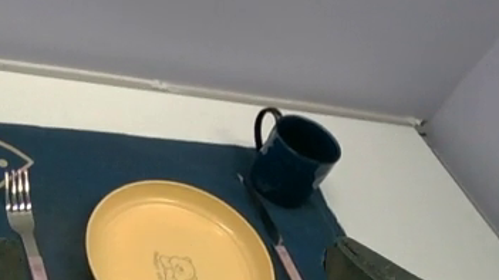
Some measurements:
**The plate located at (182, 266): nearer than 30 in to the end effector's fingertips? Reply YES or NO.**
YES

